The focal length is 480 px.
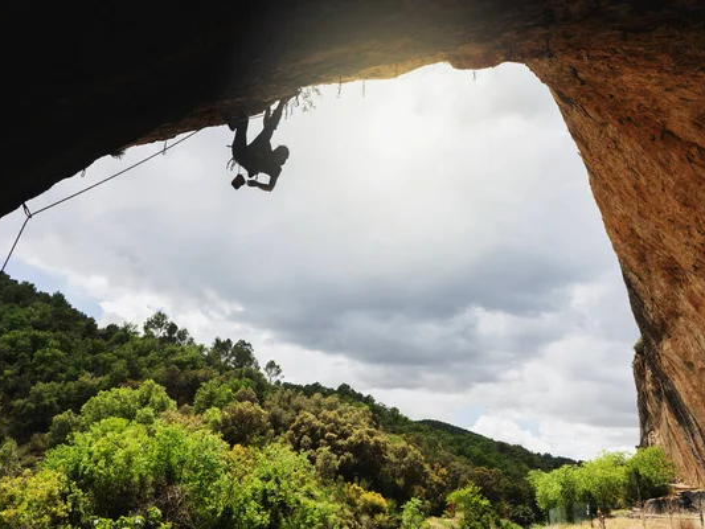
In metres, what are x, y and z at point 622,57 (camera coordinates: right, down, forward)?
(4.14, -3.17, 7.22)

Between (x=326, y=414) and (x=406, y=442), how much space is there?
48.0ft

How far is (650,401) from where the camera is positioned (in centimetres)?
4387

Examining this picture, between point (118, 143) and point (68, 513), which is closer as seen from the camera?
point (118, 143)

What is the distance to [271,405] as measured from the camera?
2713 inches

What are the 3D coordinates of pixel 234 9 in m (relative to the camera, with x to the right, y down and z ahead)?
(-1.17, -2.54, 4.80)

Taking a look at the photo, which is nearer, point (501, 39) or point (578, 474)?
point (501, 39)

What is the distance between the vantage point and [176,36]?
15.1ft

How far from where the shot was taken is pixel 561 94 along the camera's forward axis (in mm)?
11731

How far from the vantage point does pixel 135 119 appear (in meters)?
5.14

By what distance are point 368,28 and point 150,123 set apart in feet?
8.79

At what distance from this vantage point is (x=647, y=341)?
29207 mm

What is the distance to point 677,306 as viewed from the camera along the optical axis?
21353 millimetres

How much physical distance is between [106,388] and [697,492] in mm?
70252

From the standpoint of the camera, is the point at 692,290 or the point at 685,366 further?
the point at 685,366

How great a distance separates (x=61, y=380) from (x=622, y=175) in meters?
80.9

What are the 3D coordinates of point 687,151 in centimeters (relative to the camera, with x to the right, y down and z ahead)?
(762, -257, 1068)

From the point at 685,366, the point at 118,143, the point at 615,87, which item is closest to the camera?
the point at 118,143

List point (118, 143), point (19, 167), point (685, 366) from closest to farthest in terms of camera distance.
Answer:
point (19, 167), point (118, 143), point (685, 366)

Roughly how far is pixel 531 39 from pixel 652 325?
994 inches

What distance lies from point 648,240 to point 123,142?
57.5ft

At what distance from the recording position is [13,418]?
63.5 meters

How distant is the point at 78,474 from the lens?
19.4m
